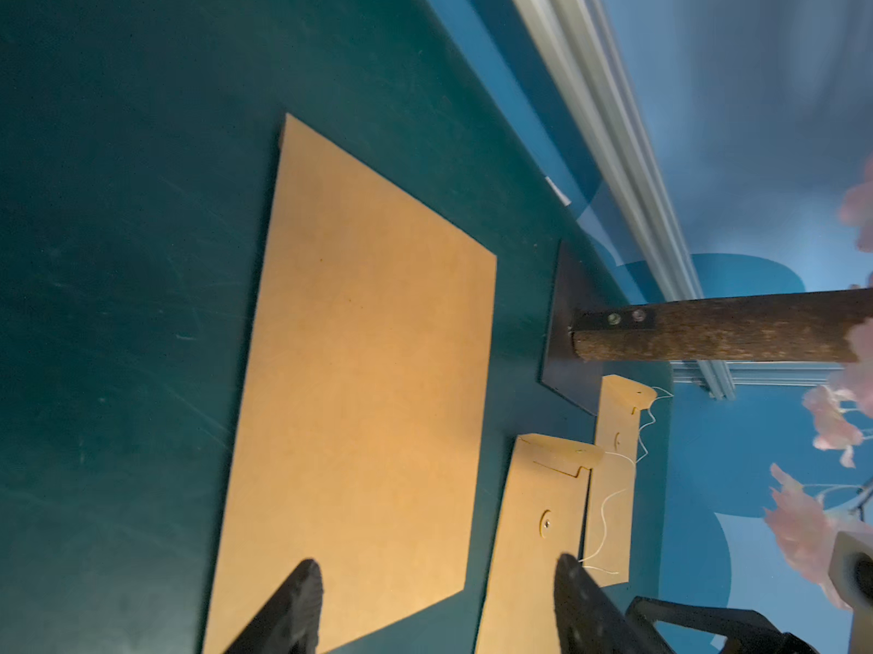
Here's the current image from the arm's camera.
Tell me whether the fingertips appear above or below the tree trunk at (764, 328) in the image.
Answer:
Below.
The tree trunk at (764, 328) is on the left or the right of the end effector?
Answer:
Right.
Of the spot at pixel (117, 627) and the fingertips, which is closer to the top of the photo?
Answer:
The fingertips.
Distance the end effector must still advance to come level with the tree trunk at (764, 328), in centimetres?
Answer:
About 19.1 centimetres.
